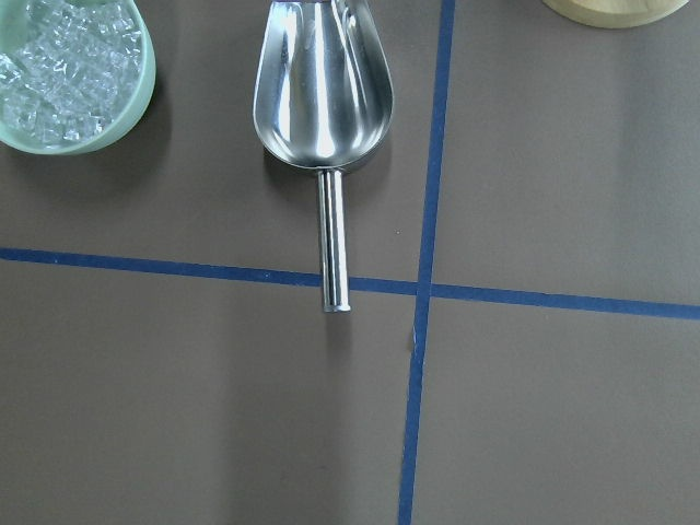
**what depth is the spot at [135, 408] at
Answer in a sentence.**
The camera sees the spot at [135, 408] at a depth of 38.8 cm.

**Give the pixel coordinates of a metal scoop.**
[324, 94]

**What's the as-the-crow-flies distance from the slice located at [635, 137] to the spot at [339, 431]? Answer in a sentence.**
This image doesn't seem to have a slice in it.

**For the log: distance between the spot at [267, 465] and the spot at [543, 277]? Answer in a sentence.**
The spot at [543, 277] lies at a distance from the spot at [267, 465] of about 24.7 cm.

